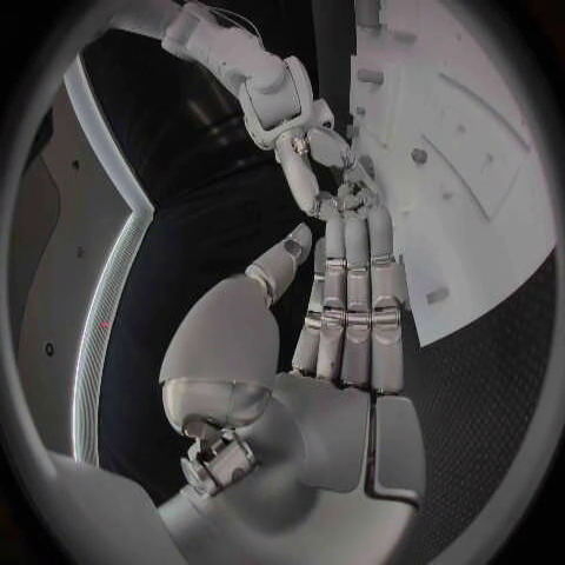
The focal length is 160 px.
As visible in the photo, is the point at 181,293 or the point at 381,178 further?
the point at 181,293

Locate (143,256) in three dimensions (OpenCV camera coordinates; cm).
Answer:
(-124.5, -19.2, 107.7)

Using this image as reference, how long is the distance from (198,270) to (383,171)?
3.258 feet

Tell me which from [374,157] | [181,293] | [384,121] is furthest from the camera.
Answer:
[181,293]

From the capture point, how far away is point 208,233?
1.047 meters

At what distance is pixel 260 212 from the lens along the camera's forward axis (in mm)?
1056

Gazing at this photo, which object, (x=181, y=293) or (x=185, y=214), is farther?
(x=185, y=214)

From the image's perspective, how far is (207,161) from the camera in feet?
3.802

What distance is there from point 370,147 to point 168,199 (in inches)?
70.35

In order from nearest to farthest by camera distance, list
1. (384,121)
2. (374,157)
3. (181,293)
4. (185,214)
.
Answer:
(384,121) < (374,157) < (181,293) < (185,214)

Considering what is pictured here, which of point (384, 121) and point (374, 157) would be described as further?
point (374, 157)

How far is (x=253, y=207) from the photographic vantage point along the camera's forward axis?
108.8 centimetres

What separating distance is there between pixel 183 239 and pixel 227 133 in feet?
2.474

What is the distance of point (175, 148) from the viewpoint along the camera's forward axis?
98.5 centimetres

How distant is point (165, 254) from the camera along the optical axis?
1033 millimetres

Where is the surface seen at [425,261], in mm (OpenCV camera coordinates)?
(181, -22, 164)

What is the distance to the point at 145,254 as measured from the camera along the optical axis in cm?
108.0

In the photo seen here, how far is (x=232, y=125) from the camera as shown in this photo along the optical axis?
38.66 inches

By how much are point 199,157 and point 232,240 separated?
77.3 centimetres

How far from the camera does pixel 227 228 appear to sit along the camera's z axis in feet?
3.390

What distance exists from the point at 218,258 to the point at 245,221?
0.889 feet

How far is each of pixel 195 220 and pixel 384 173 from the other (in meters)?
1.302

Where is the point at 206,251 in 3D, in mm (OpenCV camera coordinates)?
(-513, -168, 973)
